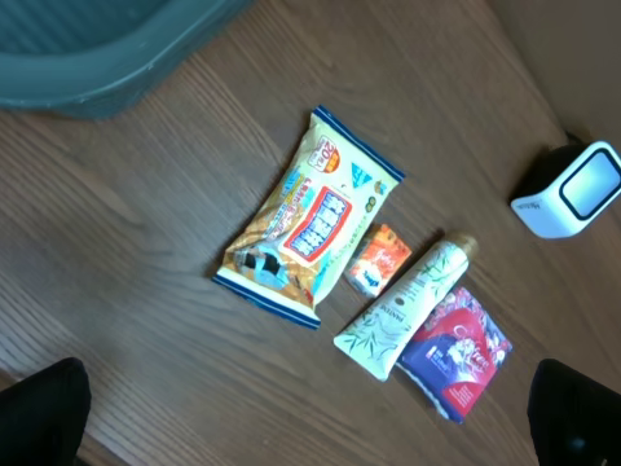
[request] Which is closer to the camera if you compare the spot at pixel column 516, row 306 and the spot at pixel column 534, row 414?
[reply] spot at pixel column 534, row 414
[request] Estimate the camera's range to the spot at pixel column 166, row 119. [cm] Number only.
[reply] 42.6
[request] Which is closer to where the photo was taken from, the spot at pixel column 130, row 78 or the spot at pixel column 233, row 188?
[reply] spot at pixel column 130, row 78
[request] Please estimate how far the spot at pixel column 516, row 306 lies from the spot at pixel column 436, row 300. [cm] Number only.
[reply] 20.1
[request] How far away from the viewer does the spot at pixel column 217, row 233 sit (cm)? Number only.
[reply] 45.0
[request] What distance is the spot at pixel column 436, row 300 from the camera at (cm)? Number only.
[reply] 50.1
